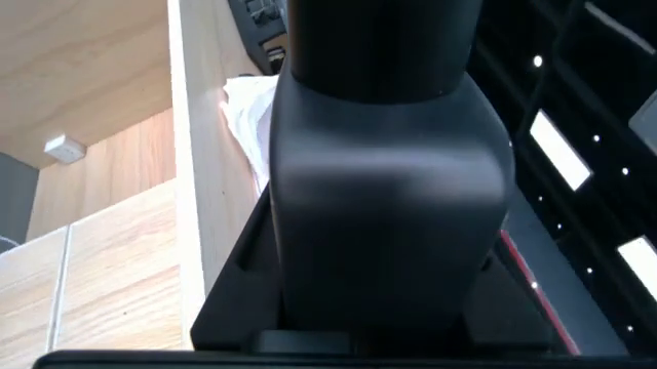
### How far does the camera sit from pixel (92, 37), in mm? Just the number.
947

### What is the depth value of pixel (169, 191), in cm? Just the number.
31.2

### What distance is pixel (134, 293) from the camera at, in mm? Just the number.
273

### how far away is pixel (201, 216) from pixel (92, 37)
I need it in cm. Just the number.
95.8

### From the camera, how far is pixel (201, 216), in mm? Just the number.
306

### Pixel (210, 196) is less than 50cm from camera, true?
yes

